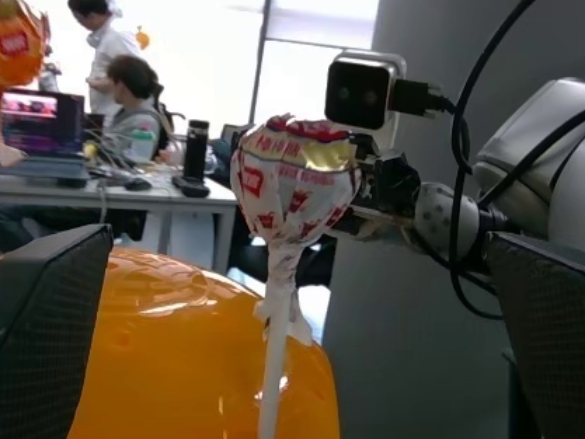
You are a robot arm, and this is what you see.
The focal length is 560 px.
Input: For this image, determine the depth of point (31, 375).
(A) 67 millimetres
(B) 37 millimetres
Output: A
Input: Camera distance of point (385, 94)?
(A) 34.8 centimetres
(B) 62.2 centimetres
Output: A
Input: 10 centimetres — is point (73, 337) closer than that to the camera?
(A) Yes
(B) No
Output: A
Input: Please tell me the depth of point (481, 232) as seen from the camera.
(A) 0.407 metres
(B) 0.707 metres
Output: A
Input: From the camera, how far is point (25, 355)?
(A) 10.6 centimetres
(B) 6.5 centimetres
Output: B
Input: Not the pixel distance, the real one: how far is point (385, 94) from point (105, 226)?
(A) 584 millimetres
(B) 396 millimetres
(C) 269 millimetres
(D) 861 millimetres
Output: C
